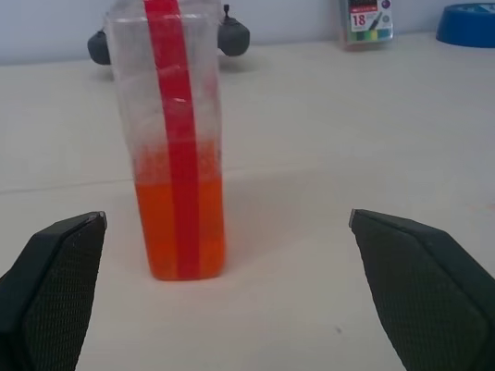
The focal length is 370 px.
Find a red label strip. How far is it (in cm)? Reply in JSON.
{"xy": [163, 10], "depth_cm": 13.6}
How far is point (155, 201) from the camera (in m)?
0.170
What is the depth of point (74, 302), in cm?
7.8
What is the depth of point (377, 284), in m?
0.090
